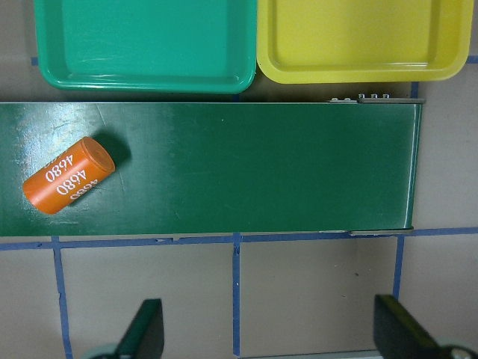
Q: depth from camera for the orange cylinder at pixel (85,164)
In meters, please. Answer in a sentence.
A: Measured from the camera, the orange cylinder at pixel (85,164) is 0.355 meters away.
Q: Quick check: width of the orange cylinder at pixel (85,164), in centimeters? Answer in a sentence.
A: The real-world width of the orange cylinder at pixel (85,164) is close to 4.5 centimeters.
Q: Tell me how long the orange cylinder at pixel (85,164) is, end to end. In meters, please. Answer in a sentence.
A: In the real world, the longest dimension of the orange cylinder at pixel (85,164) is about 0.093 meters.
